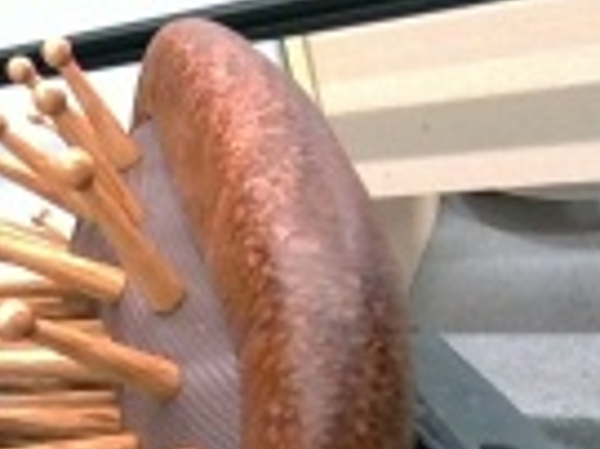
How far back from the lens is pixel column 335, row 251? 7 cm
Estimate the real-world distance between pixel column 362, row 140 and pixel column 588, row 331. 51 cm
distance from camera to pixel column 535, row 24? 130 cm
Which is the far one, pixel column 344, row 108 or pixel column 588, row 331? pixel column 588, row 331
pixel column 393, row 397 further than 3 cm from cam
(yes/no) yes
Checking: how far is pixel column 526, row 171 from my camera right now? 141 cm
